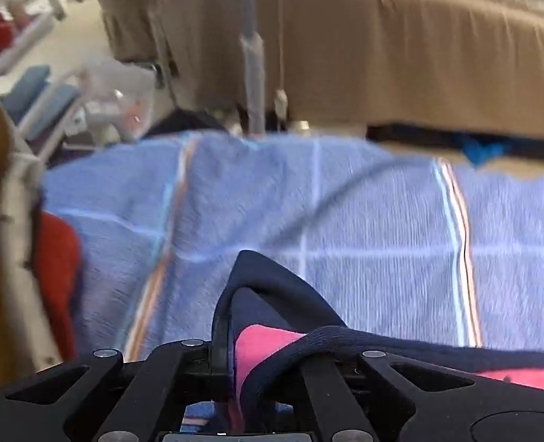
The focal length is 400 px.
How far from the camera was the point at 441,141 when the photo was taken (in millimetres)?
1217

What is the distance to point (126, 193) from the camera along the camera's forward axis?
380 mm

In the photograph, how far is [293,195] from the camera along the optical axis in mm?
372

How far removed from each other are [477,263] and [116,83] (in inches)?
38.51

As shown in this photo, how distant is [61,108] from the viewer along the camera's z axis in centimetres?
91.3

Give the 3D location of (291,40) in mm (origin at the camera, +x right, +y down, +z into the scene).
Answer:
(60, -485, 995)

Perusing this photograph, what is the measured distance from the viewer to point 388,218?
0.35m

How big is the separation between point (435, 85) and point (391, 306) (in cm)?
91.3

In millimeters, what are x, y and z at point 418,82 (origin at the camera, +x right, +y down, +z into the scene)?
(418, -385, 1020)

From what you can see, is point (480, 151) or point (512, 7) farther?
point (480, 151)

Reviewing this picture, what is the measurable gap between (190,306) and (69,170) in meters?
0.21

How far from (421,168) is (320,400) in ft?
1.18

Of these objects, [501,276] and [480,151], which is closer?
[501,276]

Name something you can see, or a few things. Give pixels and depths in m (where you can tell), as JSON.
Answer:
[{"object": "red cloth", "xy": [57, 267]}, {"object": "white metal rack", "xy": [6, 26], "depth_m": 0.654}, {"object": "brown cover", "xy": [406, 43], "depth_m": 0.934}, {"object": "blue checked cloth", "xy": [380, 230], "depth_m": 0.344}]

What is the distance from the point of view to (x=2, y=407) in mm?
58

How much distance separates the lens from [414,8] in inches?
33.39

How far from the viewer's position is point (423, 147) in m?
1.25

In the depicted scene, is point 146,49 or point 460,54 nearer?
point 460,54
